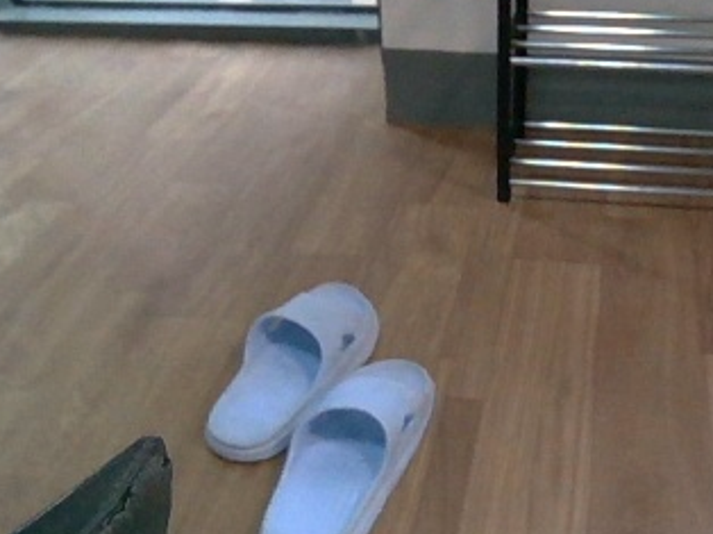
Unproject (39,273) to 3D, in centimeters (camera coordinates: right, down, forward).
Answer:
(-36.5, 0.8, 110.7)

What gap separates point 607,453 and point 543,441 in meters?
0.057

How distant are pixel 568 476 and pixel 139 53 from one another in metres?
1.272

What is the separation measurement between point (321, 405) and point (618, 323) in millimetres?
340

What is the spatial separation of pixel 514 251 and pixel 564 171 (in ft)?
0.703

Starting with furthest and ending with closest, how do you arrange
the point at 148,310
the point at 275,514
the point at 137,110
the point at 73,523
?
the point at 137,110 → the point at 148,310 → the point at 275,514 → the point at 73,523

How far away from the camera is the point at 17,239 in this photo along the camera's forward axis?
117.6 centimetres

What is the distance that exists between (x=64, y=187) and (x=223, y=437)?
2.010 ft

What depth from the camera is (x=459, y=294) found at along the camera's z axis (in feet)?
3.301

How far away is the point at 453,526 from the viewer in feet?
2.413

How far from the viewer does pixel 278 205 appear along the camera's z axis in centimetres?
121.0

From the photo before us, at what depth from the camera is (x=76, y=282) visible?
108.8 centimetres

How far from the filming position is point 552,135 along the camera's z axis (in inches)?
51.53

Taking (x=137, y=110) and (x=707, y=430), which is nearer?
(x=707, y=430)

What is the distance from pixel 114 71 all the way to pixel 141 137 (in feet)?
1.013

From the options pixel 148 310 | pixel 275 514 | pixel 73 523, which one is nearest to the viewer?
pixel 73 523

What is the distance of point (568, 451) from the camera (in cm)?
78.9

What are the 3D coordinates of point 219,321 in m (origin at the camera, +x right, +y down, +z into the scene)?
(-0.145, 0.059, 1.002)

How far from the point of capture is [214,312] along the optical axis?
3.343 feet

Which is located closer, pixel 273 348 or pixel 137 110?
pixel 273 348

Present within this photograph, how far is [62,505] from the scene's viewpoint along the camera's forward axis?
0.286ft

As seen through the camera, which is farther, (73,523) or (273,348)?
(273,348)

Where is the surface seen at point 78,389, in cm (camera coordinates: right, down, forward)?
(-26.9, 12.1, 92.7)
